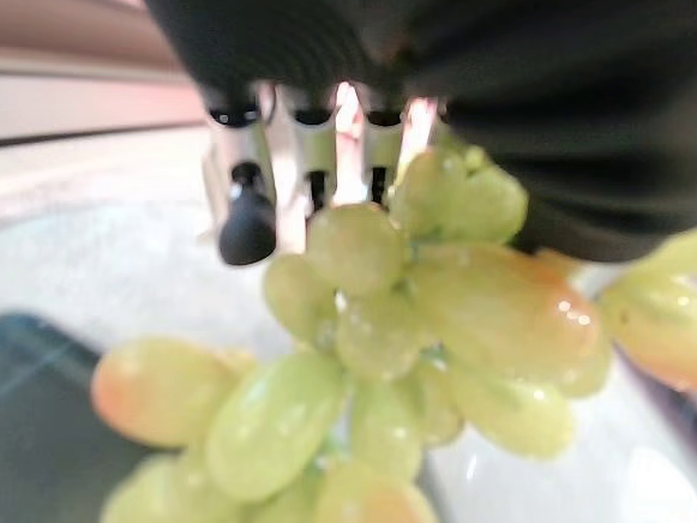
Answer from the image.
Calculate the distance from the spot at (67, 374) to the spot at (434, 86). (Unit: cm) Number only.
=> 26.3
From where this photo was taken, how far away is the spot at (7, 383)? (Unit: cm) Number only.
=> 21.1
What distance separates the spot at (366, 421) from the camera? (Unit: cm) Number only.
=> 8.2
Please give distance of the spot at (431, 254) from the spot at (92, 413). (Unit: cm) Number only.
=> 22.2
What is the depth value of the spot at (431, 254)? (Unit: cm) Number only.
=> 8.2
